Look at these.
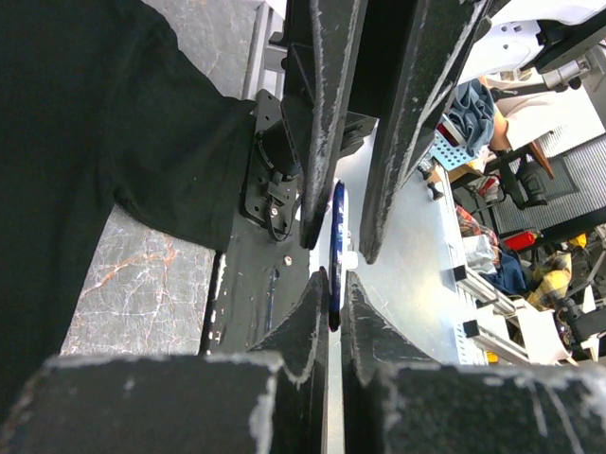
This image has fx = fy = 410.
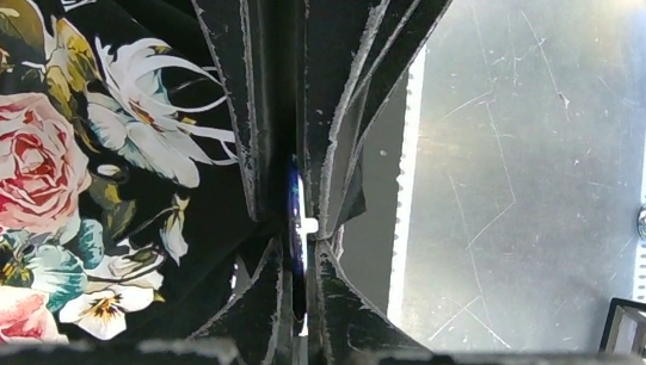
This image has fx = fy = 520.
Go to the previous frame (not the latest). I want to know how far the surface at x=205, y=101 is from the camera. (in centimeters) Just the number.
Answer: 45.2
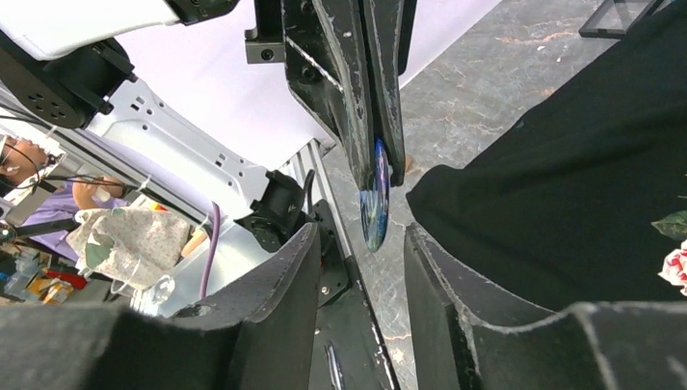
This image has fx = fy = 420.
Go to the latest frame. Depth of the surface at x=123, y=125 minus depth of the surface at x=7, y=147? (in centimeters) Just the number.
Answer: -28.9
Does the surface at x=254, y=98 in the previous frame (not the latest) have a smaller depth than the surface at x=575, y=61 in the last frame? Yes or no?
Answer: yes
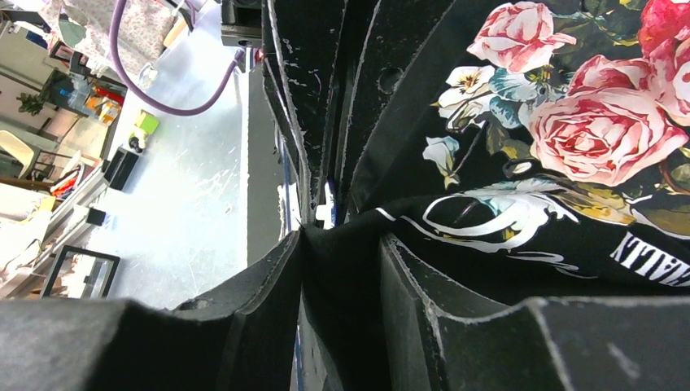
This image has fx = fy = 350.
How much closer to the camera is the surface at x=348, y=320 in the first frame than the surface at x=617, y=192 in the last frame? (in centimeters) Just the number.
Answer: 6.5
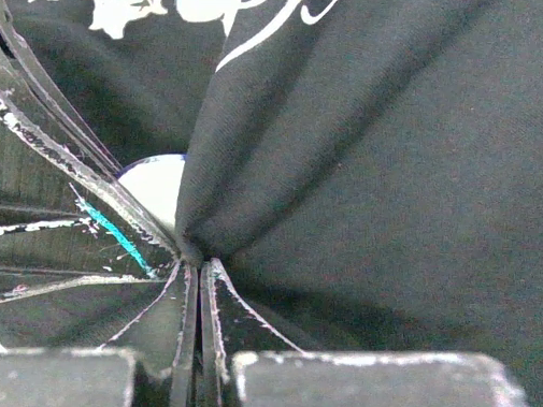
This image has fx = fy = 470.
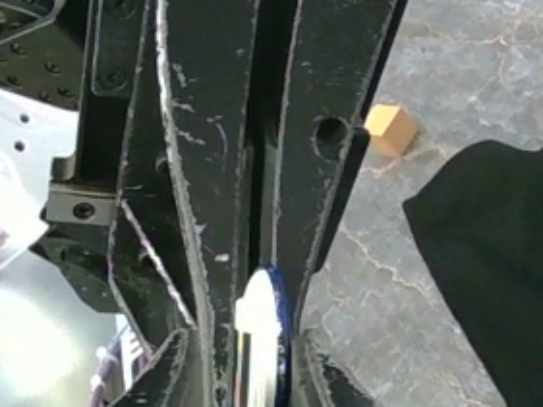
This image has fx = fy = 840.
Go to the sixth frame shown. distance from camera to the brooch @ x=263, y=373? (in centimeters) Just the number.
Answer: 15.8
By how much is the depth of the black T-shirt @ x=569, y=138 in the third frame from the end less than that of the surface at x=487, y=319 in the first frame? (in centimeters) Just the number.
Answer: 61.6
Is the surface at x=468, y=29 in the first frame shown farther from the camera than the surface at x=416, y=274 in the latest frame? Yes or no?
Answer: no
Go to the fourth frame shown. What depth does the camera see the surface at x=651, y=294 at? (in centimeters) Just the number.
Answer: 12.6
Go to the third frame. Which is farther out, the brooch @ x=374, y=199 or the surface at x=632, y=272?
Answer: surface at x=632, y=272
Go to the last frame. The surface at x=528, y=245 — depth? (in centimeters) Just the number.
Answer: 44.2
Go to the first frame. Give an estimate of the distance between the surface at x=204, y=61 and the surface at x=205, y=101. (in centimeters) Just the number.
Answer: 6.6
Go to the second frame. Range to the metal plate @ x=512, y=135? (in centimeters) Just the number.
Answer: 41.9
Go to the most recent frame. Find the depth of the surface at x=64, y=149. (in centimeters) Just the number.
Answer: 47.5
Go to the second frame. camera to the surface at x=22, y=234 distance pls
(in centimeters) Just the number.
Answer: 21.7
